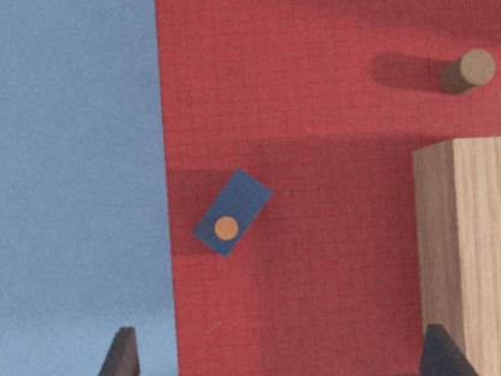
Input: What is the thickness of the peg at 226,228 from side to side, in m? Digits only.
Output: 0.017
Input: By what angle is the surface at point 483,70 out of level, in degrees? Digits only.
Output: 0
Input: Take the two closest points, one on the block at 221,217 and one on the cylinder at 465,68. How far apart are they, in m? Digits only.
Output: 0.182
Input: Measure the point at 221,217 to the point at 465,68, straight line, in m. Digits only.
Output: 0.233
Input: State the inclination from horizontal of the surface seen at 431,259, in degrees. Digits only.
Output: 90
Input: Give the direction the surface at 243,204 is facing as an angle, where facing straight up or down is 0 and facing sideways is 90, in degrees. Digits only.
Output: 0
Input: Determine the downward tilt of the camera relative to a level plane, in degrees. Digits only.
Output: 86
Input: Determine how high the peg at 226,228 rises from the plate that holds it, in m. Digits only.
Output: 0.016
